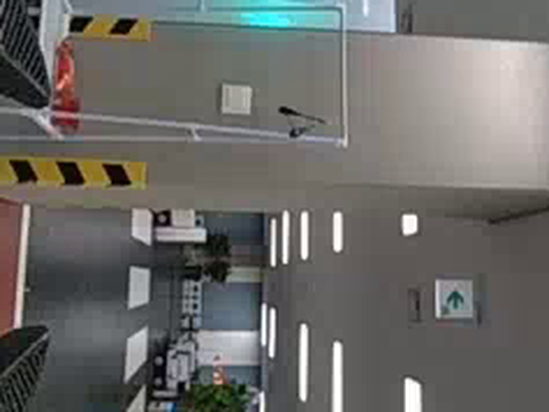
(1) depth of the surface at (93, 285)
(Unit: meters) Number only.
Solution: 4.541
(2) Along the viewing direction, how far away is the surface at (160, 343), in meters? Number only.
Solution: 9.916
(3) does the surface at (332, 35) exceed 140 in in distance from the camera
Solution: No.
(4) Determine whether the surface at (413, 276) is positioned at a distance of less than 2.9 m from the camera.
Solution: No.
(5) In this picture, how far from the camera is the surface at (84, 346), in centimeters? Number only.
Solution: 427.8
